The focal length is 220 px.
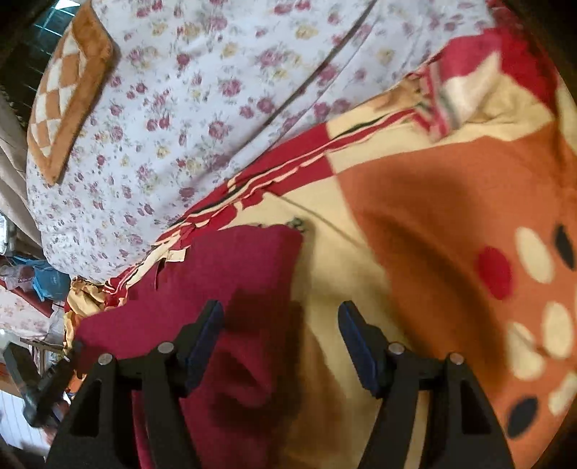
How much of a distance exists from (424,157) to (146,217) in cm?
41.9

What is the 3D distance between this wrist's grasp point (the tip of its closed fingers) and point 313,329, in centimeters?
3.0

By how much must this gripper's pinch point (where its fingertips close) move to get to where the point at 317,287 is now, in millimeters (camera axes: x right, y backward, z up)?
(26, -21, 8)

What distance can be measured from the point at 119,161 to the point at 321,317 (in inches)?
16.40

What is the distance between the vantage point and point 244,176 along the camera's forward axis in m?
0.27

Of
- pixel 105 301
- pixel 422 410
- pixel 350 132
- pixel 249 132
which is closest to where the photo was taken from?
pixel 422 410

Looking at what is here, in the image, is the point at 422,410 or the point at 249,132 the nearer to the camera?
the point at 422,410

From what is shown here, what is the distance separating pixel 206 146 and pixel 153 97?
5.78 inches

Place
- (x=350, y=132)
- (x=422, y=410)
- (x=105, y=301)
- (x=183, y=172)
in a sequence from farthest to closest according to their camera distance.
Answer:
(x=105, y=301) > (x=183, y=172) > (x=350, y=132) > (x=422, y=410)

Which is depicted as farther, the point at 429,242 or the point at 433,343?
the point at 429,242

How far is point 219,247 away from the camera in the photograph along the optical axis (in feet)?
0.72

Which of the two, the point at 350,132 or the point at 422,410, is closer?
the point at 422,410

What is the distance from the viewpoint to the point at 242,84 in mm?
216

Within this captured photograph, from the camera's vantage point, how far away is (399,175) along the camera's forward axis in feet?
0.49

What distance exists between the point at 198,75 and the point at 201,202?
195mm

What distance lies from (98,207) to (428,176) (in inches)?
22.38

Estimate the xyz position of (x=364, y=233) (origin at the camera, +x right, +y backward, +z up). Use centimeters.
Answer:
(5.9, -14.5, 0.9)

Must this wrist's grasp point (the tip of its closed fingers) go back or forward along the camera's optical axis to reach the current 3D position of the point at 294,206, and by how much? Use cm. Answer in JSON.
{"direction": "forward", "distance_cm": 7.0}

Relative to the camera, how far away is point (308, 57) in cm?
18.5

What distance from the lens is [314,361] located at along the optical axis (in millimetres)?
127

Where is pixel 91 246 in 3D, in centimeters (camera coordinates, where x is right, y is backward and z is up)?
(-51.0, -44.3, 0.1)

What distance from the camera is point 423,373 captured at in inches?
2.42

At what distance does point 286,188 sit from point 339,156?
0.213 feet

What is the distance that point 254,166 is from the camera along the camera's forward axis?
272 mm

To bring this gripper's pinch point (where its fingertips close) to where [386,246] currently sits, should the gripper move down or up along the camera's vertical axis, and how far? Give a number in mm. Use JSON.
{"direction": "up", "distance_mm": 36}

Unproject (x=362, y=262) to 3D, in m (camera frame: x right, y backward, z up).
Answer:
(0.054, -0.135, -0.011)

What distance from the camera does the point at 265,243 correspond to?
17.7 cm
